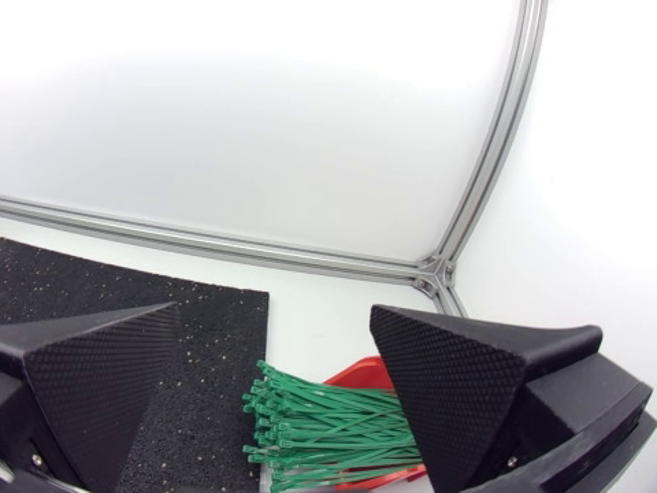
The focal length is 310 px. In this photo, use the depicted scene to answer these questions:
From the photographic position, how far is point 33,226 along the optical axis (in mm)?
454

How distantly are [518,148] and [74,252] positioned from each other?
0.86 m

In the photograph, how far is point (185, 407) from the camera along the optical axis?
31.8cm

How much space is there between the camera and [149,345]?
0.248 feet

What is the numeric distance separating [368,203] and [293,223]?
0.15m

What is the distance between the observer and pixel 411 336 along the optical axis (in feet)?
0.27

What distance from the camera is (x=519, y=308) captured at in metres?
0.45

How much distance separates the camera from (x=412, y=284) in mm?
674

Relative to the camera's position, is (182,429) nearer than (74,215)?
Yes

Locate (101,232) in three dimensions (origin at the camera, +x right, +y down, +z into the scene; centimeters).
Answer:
(-45.2, -2.4, 50.6)

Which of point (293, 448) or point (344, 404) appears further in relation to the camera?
point (344, 404)

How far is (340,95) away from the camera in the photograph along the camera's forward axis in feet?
1.54

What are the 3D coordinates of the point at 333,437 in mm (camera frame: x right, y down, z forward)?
(13, 201, 285)

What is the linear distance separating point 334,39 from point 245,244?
403 millimetres

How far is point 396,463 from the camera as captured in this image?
29.5cm

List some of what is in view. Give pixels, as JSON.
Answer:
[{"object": "ties", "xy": [319, 425]}]

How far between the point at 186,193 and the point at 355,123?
33.4 cm

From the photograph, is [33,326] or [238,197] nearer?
[33,326]
